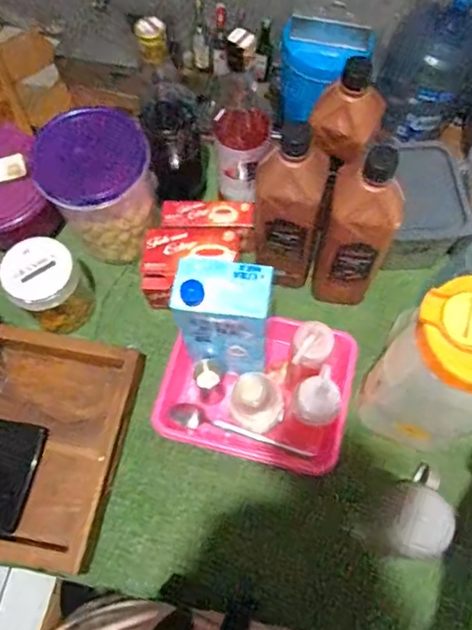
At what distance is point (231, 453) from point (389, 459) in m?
0.189

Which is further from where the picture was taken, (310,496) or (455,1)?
(455,1)

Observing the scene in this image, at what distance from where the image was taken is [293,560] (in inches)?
24.48

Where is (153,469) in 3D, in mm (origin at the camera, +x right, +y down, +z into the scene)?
(-98, 187, 647)

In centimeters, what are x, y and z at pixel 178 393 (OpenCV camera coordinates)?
(-7.1, 9.8, 66.5)

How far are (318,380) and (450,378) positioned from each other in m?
0.129

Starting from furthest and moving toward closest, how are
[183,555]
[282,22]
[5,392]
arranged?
[282,22], [5,392], [183,555]

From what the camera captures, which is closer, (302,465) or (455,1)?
(302,465)

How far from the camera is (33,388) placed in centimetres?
67.8

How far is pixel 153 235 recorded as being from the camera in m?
0.703

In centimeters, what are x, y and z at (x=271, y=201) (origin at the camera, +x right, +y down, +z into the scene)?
(3.7, -11.8, 56.0)

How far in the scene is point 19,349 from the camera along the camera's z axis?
27.05 inches

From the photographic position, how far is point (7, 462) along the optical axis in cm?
65.5

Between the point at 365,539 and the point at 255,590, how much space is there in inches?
5.46

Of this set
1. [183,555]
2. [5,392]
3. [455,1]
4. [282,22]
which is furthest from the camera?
[282,22]

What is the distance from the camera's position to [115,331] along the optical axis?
0.724 m

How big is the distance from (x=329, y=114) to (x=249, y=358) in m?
0.282

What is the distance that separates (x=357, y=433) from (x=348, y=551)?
5.30 inches

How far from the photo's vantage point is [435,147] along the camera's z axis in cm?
71.0

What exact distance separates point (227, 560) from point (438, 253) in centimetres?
46.0

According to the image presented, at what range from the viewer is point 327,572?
2.018ft

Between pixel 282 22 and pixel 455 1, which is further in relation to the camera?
pixel 282 22

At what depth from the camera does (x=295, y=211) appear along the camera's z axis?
0.568 metres
